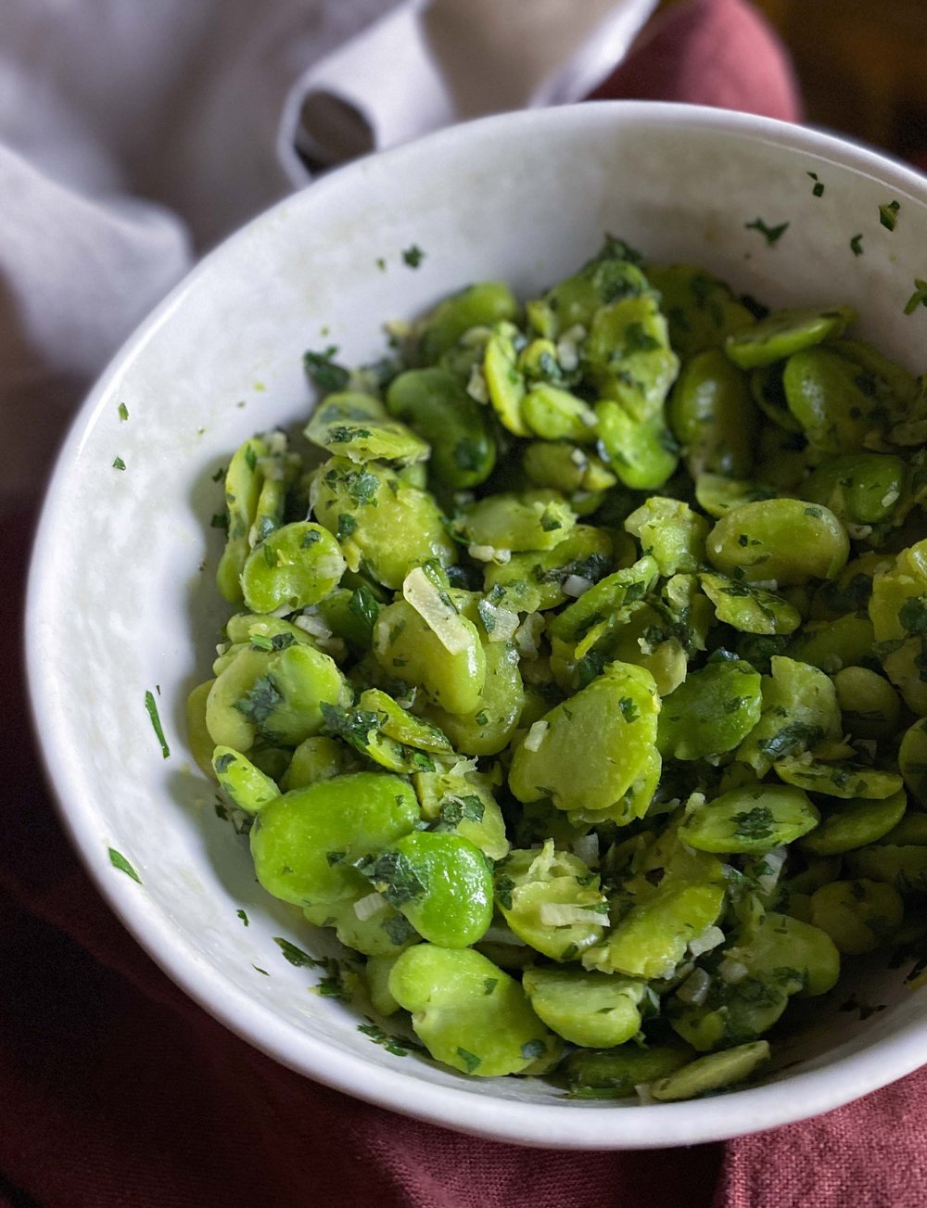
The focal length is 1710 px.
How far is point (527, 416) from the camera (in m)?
0.254
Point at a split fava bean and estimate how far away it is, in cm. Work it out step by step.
Location: (469, 1011)
Endpoints: (398, 960), (536, 1060)
Size in the image = √((536 − 398)² + (1060 − 960)²) = 170 px
Actual size ≈ 2.2 cm
Distance from the camera = focal length × actual size ÷ size in the image = 1710 × 2.2 ÷ 170 = 22.1 cm
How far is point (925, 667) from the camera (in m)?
0.226
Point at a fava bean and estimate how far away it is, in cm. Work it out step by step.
Location: (329, 835)
Endpoints: (258, 878), (409, 786)
Size in the image = √((409 − 258)² + (878 − 786)²) = 177 px
Actual size ≈ 2.3 cm
Distance from the camera = focal length × actual size ÷ size in the image = 1710 × 2.3 ÷ 177 = 22.2 cm
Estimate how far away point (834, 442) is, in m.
0.250
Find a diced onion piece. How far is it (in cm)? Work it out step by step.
Location: (437, 611)
Endpoints: (408, 574), (464, 649)
Size in the image = √((464 − 408)² + (649 − 574)²) = 94 px
Actual size ≈ 1.3 cm
Distance from the camera = focal length × actual size ÷ size in the image = 1710 × 1.3 ÷ 94 = 23.6 cm
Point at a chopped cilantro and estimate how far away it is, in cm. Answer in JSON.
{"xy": [393, 877], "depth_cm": 21.7}
